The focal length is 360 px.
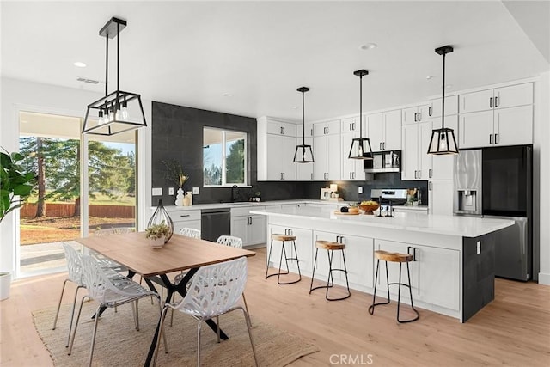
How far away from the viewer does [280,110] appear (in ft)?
21.4

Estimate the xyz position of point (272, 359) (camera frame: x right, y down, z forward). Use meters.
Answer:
(-0.02, 1.27, 2.56)

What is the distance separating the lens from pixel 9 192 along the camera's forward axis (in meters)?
3.81

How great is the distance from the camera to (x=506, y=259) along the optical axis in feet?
15.0

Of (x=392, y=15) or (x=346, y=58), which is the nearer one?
(x=392, y=15)

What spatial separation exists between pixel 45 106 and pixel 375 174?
18.1 ft

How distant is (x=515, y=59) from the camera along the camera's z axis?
3.85 metres

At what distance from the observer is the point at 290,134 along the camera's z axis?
7566mm

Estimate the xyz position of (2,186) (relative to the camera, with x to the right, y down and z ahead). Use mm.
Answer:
(-2886, 27, 3764)

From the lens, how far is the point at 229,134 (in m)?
7.08

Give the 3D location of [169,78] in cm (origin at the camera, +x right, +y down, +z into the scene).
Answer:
(-134, -134, 454)

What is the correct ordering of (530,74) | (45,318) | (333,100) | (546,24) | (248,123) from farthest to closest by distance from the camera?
(248,123), (333,100), (530,74), (45,318), (546,24)

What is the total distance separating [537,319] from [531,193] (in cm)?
182

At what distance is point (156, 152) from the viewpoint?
230 inches

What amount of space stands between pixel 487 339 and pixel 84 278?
322cm

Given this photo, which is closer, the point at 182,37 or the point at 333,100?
the point at 182,37

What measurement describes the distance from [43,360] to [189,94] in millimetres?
3858

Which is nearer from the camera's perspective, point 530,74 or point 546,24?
point 546,24

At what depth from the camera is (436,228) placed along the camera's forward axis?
10.5 feet

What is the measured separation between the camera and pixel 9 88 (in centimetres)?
452

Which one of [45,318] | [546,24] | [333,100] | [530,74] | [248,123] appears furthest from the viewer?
[248,123]

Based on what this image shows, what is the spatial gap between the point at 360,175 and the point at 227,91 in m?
3.01

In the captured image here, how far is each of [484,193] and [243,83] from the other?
3527 millimetres
